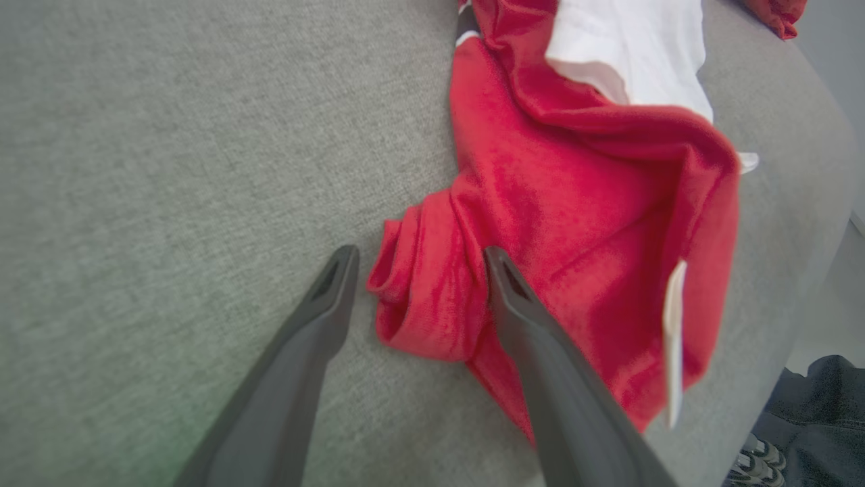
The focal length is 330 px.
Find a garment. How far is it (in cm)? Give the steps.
Pixel: (596, 184)
Edge pixels: (451, 186), (726, 287)
Span in pixels = √((726 − 451)² + (287 − 186)²) = 293 px
Physical span ≈ 8.5 cm
Distance from the camera = focal length × physical span ÷ span in pixels = 330 × 8.5 ÷ 293 = 9.6 cm
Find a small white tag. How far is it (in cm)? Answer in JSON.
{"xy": [674, 305], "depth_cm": 8.9}
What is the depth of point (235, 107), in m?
0.098
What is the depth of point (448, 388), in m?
0.098
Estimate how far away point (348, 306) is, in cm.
8.6
